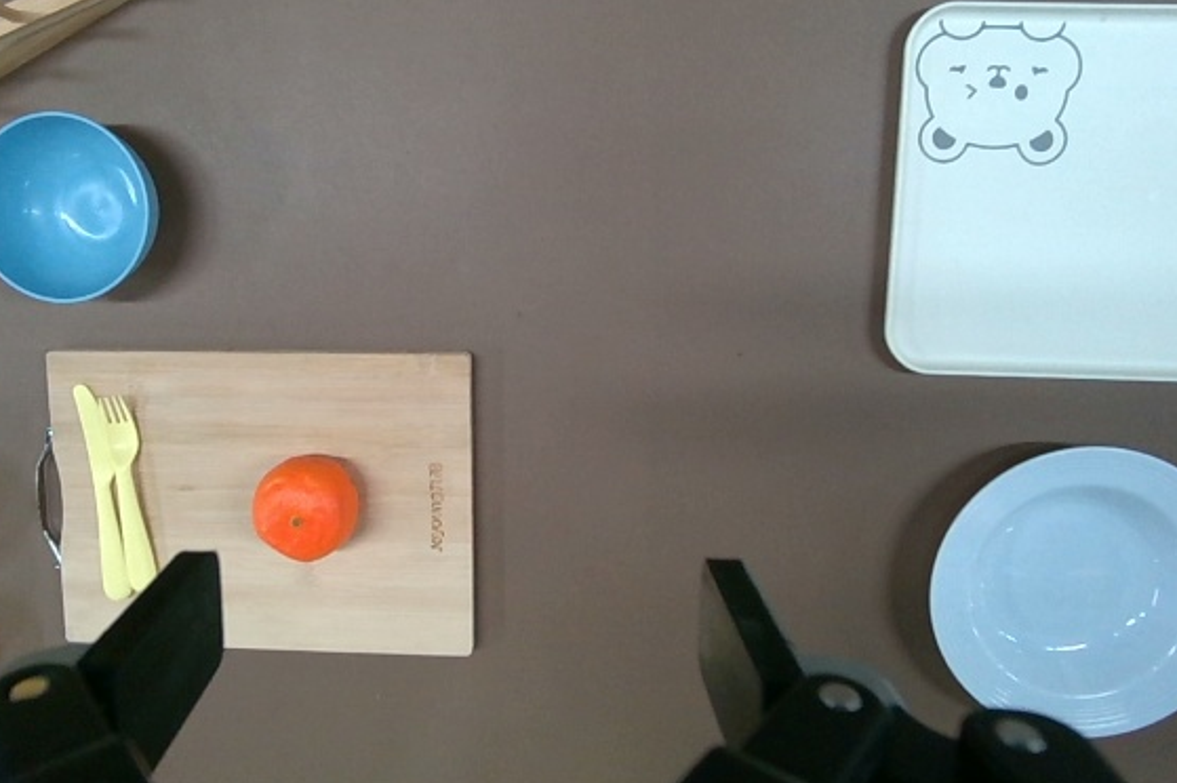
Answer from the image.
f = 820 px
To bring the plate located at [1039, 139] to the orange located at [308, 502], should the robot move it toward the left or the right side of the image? left
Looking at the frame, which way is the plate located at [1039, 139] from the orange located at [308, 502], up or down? up
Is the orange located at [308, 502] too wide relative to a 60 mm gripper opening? yes
